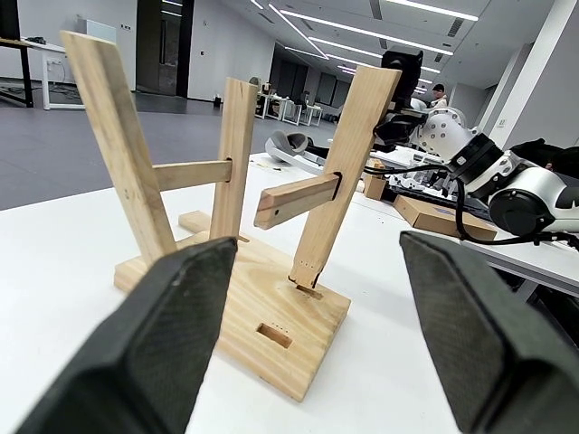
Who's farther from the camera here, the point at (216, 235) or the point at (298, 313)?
The point at (216, 235)
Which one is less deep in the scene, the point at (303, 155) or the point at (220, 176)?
The point at (220, 176)
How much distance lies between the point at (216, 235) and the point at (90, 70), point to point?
Approximately 20.9 centimetres
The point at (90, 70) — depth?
Approximately 18.3 centimetres
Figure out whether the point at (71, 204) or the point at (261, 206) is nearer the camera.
The point at (261, 206)
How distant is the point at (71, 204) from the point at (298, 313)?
Approximately 40.0 centimetres
